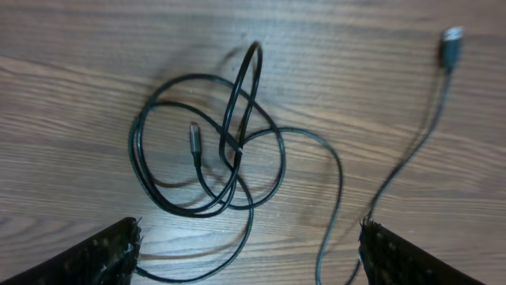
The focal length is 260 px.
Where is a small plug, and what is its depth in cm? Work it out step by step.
Location: (454, 34)
Edge pixels: (441, 47), (460, 50)
Size in the image = √((460 - 441)² + (50 - 47)²) = 19 px
True size ≈ 2.2 cm
Distance = focal length · true size / size in the image = 260 · 2.2 / 19 = 30.1 cm
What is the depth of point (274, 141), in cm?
28.5
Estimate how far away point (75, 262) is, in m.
0.062
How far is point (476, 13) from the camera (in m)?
0.278
